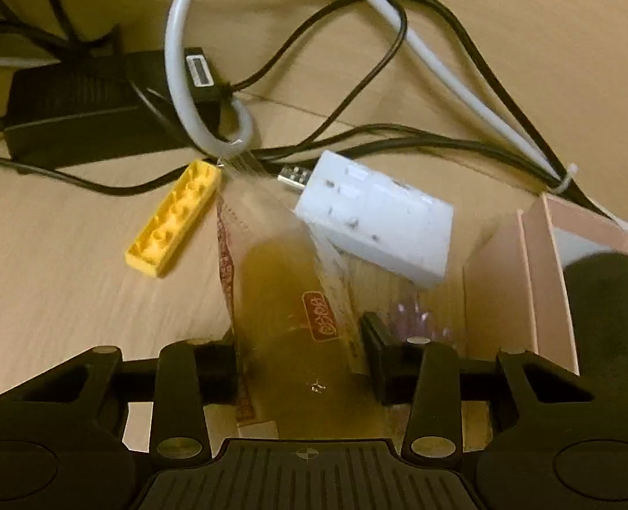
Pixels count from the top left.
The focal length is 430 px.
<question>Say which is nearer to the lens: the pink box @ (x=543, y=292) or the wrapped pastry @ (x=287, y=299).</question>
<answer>wrapped pastry</answer>
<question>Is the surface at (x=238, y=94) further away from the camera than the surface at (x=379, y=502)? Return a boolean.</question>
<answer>True</answer>
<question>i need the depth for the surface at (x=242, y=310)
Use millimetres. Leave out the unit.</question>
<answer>128</answer>
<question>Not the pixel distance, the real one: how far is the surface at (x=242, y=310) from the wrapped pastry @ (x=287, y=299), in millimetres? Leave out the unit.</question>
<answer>15</answer>
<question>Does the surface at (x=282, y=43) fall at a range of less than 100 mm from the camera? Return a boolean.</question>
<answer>False</answer>
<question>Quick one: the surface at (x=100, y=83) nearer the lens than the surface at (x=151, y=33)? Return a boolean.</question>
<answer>True</answer>
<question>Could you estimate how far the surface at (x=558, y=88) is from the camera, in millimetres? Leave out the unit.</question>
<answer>208</answer>
